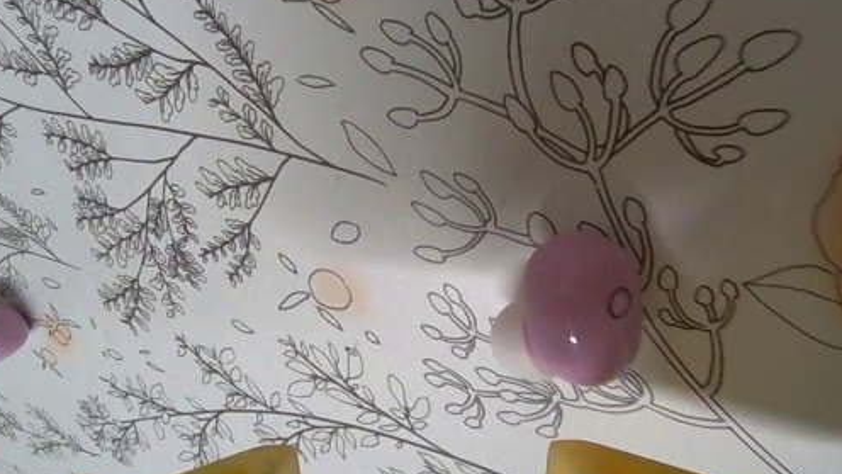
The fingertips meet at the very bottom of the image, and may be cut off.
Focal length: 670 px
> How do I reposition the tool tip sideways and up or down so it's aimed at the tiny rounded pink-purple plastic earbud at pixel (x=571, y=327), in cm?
Right 2.0 centimetres, up 2.1 centimetres.
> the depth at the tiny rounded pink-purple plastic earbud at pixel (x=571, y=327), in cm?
8.9 centimetres.
